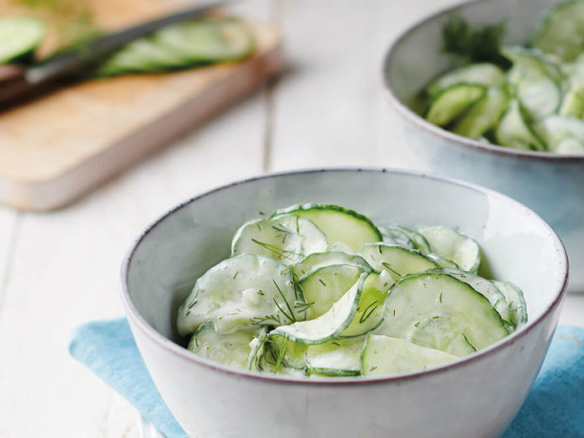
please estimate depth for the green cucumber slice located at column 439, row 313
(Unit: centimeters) 48.1
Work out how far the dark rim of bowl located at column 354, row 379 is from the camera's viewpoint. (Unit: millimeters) 436
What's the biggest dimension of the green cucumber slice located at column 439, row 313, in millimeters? 39
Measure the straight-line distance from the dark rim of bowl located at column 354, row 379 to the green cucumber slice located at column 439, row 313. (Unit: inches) 2.1
